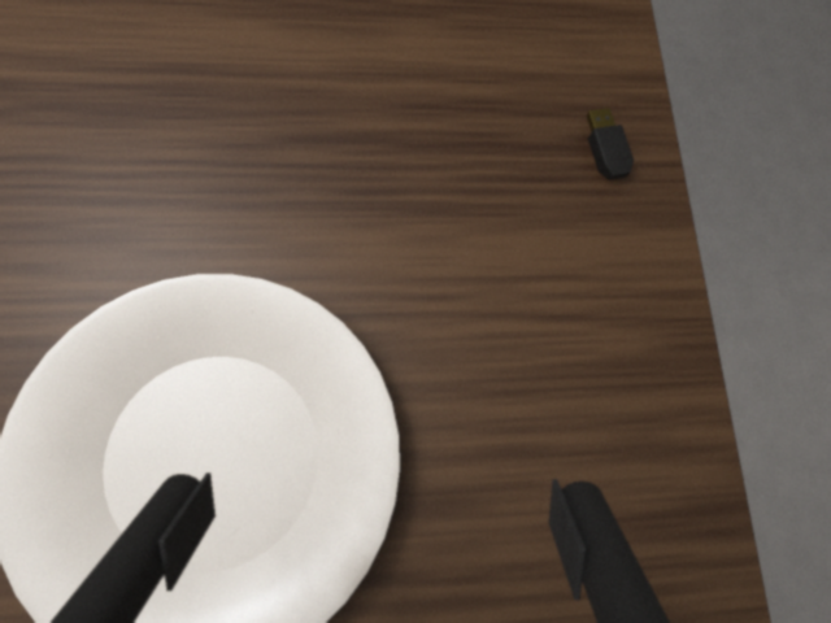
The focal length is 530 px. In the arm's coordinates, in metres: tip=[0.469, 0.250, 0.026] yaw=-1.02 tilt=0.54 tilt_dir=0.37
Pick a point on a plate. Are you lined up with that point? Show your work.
Plate: at (198, 412)
Spot straight below the gripper: (373, 475)
Error right in the image ≈ -0.076 m
Error up in the image ≈ 0.025 m
Image right, in the arm's axes = (cos(yaw), sin(yaw)) = (cos(-1.02), sin(-1.02)) = (0.523, -0.852)
Image up, in the arm's axes = (-sin(yaw), cos(yaw)) = (0.852, 0.523)
Move = error right · image right + error up · image up = -0.076 · (0.523, -0.852) + 0.025 · (0.852, 0.523) = (-0.018, 0.078) m
New position = tip + move = (0.469, 0.250) + (-0.018, 0.078) = (0.451, 0.328) m
Distance to move = √((-0.018)² + 0.078²) = 0.080 m
Lined up (within 0.02 m)? 0.080 ≥ 0.02, so no
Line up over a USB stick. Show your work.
USB stick: at (609, 146)
Spot straight below the gripper: (373, 475)
Error right in the image ≈ 0.116 m
Error up in the image ≈ 0.164 m
Image right, in the arm's axes = (cos(yaw), sin(yaw)) = (cos(-1.02), sin(-1.02)) = (0.523, -0.852)
Image up, in the arm's axes = (-sin(yaw), cos(yaw)) = (0.852, 0.523)
Move = error right · image right + error up · image up = 0.116 · (0.523, -0.852) + 0.164 · (0.852, 0.523) = (0.200, -0.013) m
New position = tip + move = (0.469, 0.250) + (0.200, -0.013) = (0.669, 0.237) m
Distance to move = √(0.200² + (-0.013)²) = 0.200 m
Lined up before the move (within 0.02 m)? 0.200 ≥ 0.02, so no
